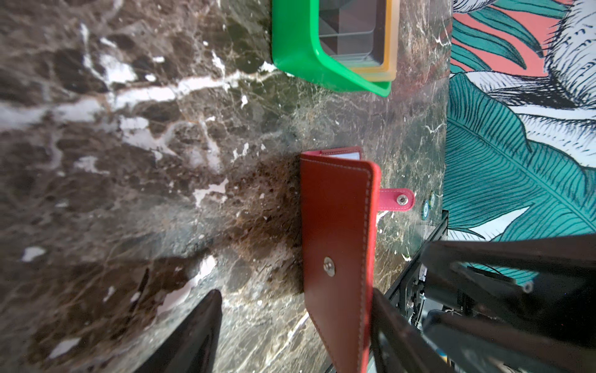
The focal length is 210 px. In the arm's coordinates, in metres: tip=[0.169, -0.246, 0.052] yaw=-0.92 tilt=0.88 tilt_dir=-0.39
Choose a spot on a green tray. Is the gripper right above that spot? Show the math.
Green tray: at (301, 57)
Going straight down, the gripper lands at: (238, 269)
Gap right in the image ≈ 0.020 m
Gap up in the image ≈ 0.109 m
Image right, in the arm's axes = (cos(yaw), sin(yaw)) = (cos(-0.92), sin(-0.92)) = (0.606, -0.796)
Image up, in the arm's axes = (-sin(yaw), cos(yaw)) = (0.796, 0.606)
Move = gap right · image right + gap up · image up = 0.020 · (0.606, -0.796) + 0.109 · (0.796, 0.606) = (0.099, 0.050) m
New position = tip + move = (0.169, -0.246) + (0.099, 0.050) = (0.268, -0.196) m
Distance to move = √(0.099² + 0.050²) = 0.111 m
Lined up (within 0.02 m)? 0.111 ≥ 0.02, so no
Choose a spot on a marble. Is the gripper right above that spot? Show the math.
Marble: at (158, 128)
Going straight down, the gripper lands at: (238, 269)
Gap right in the image ≈ -0.038 m
Gap up in the image ≈ 0.072 m
Image right, in the arm's axes = (cos(yaw), sin(yaw)) = (cos(-0.92), sin(-0.92)) = (0.606, -0.796)
Image up, in the arm's axes = (-sin(yaw), cos(yaw)) = (0.796, 0.606)
Move = gap right · image right + gap up · image up = -0.038 · (0.606, -0.796) + 0.072 · (0.796, 0.606) = (0.034, 0.074) m
New position = tip + move = (0.169, -0.246) + (0.034, 0.074) = (0.203, -0.172) m
Distance to move = √(0.034² + 0.074²) = 0.081 m
Lined up (within 0.02 m)? 0.081 ≥ 0.02, so no
